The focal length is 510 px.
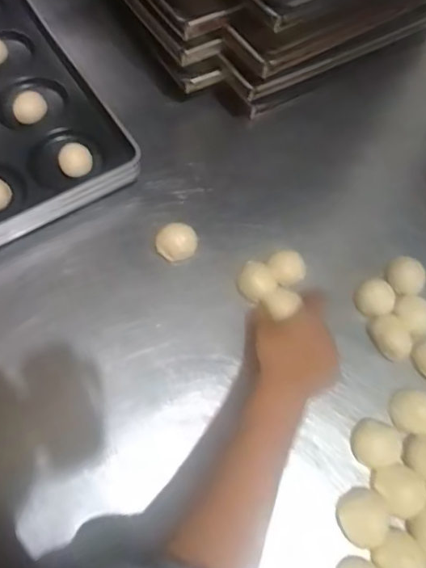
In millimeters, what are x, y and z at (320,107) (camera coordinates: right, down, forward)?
(166, -276, 764)

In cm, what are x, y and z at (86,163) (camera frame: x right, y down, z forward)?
(-16.9, -16.1, 64.4)

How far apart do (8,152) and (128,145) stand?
16.2cm

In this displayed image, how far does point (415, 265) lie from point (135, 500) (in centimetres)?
41.7

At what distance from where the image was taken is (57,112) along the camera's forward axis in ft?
2.199

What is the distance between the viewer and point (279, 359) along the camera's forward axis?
55.0cm

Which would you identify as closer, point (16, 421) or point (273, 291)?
point (16, 421)

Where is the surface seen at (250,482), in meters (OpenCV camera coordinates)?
(0.030, 0.161, 0.466)

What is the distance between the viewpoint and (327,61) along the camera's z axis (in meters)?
0.687

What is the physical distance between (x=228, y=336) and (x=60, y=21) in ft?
1.975

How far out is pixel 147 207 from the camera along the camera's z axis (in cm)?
67.8

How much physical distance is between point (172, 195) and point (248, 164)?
125 millimetres

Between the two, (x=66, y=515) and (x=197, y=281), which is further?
(x=197, y=281)

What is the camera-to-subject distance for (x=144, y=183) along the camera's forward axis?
691 millimetres

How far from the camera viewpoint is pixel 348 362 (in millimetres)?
637

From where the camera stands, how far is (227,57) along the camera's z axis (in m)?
0.645

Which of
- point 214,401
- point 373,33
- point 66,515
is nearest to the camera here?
point 66,515

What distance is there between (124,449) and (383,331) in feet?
1.034

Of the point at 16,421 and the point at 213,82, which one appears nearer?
the point at 16,421

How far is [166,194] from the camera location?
2.272ft

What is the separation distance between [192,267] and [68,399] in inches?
8.18

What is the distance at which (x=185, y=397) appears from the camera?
58.9 cm

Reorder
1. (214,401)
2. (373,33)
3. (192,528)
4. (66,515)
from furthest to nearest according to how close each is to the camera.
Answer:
(373,33)
(214,401)
(66,515)
(192,528)
